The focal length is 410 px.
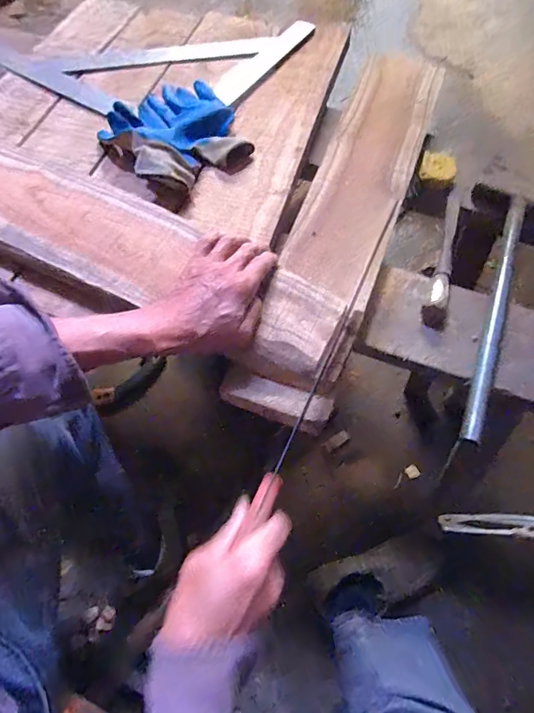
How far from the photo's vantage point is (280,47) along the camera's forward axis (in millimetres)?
716

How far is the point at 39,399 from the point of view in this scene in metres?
0.332

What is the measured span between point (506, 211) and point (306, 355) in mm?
413

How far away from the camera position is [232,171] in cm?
58.9

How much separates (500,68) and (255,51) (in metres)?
1.398

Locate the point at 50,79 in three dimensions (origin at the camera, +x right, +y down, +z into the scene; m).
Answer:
(-0.360, -0.459, 0.682)

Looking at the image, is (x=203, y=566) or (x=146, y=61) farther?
(x=146, y=61)

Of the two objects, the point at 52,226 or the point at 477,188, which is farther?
the point at 477,188

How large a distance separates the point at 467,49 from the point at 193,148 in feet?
5.404

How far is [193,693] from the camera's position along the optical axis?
0.282 metres

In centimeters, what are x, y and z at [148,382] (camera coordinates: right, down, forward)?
(-28.0, 6.0, 96.7)

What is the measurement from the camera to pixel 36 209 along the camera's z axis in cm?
50.5

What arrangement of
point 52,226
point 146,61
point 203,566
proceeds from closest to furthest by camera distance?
point 203,566
point 52,226
point 146,61

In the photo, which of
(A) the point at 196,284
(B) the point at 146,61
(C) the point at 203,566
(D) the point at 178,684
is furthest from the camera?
(B) the point at 146,61

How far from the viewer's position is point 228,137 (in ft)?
1.949

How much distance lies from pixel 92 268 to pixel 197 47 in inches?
19.74

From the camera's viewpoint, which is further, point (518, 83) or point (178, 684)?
point (518, 83)

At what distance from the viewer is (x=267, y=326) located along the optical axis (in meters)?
0.440

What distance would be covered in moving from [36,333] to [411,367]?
40.7 centimetres

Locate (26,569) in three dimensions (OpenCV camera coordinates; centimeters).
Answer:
(-27.1, 24.0, 46.3)

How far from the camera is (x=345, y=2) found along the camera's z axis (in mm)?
1910

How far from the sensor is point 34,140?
1.991ft
